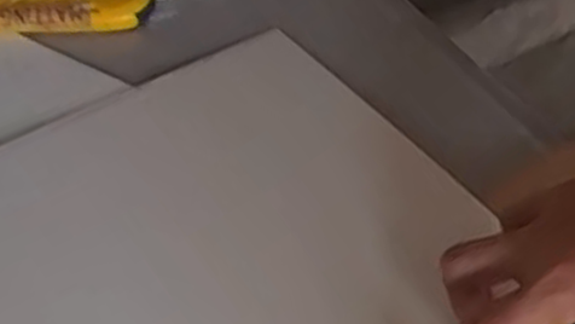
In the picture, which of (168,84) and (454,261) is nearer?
(454,261)

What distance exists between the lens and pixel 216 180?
1.867ft

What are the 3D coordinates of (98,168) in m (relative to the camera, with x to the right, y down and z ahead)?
(-0.111, 0.004, 0.549)

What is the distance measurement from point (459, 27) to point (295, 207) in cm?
120.8

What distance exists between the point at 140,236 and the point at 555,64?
1.292 metres

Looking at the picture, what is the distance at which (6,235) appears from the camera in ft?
1.754

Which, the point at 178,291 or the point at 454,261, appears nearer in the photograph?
the point at 454,261

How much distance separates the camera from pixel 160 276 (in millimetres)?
575

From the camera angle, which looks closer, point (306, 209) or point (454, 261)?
point (454, 261)

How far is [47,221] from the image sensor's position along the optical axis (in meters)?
0.544

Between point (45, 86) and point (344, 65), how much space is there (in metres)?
0.182

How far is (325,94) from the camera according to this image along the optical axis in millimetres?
566

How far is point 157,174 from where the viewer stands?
22.12 inches

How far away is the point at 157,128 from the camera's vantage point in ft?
1.825

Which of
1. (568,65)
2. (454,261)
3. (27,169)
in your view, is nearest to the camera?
(454,261)

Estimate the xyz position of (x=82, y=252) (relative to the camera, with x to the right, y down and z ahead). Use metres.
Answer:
(-0.122, 0.054, 0.557)

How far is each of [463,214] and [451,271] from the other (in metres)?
0.186

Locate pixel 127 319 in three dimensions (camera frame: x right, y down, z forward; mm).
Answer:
(-99, 97, 574)

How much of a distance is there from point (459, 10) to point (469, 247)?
4.657ft

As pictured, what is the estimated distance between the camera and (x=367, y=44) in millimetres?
589

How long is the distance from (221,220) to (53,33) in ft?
0.523

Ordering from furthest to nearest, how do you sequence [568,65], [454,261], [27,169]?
[568,65] > [27,169] > [454,261]

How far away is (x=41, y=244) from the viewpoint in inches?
21.48
